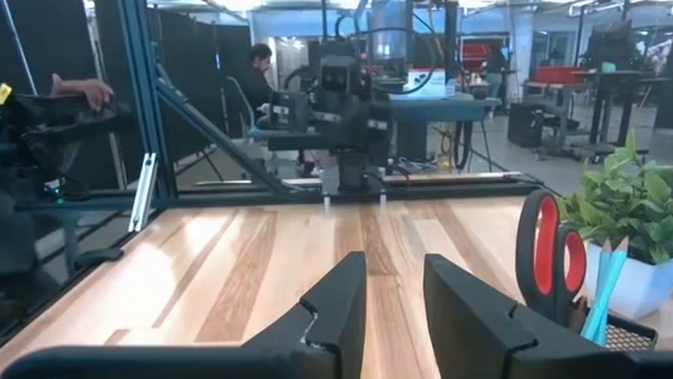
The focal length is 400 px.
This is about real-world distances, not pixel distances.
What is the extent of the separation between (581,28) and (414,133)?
401.8 cm

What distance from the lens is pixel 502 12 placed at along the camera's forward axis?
4209mm

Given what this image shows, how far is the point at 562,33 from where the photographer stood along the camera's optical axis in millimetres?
4179

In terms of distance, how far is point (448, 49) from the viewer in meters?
1.408

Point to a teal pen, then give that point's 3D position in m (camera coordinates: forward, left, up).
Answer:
(606, 290), at (0.227, -0.164, -0.061)

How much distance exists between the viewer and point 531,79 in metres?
4.344

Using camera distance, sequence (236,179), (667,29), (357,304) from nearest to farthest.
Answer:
(357,304) < (236,179) < (667,29)

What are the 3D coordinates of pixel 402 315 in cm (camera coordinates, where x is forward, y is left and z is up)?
(41.3, -7.1, -13.4)

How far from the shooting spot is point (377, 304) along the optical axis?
43.6cm

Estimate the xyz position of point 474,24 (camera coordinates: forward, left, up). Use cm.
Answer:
(432.1, -152.6, 181.5)

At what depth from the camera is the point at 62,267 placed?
24.13 inches

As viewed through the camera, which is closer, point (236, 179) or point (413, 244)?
point (413, 244)

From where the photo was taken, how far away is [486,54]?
14.367 feet

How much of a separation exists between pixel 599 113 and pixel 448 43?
3.824 metres

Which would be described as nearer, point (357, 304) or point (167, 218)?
point (357, 304)

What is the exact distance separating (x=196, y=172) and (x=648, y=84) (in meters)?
5.115

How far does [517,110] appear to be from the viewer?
174.24 inches

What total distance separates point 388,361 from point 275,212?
1.414 ft
